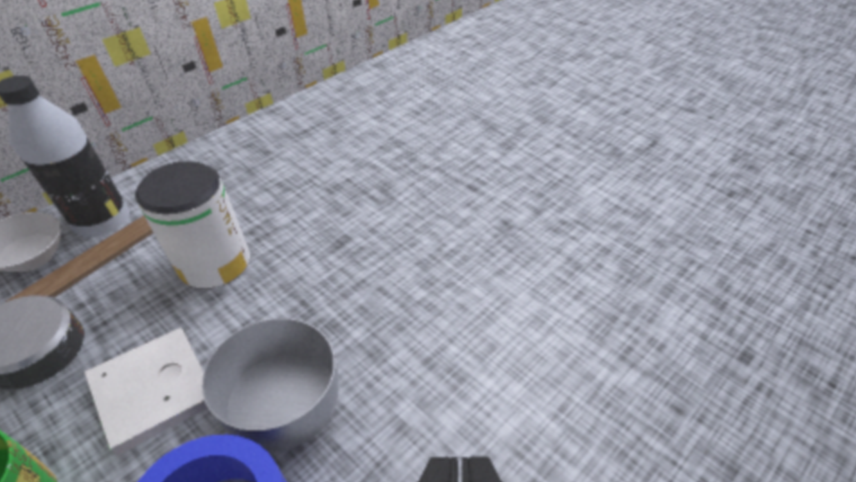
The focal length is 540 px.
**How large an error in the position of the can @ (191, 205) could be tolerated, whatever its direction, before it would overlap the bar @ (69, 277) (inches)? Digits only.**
2.2

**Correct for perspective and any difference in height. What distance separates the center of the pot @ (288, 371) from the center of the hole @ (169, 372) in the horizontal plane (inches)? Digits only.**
4.1

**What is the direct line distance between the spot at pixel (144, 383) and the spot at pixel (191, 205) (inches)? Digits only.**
6.3

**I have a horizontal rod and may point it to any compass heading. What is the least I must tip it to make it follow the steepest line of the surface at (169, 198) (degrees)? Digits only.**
2

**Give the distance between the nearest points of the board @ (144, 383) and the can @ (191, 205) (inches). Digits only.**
2.2

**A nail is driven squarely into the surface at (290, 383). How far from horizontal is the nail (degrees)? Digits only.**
90

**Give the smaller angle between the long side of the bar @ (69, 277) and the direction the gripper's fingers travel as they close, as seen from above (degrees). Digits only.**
55

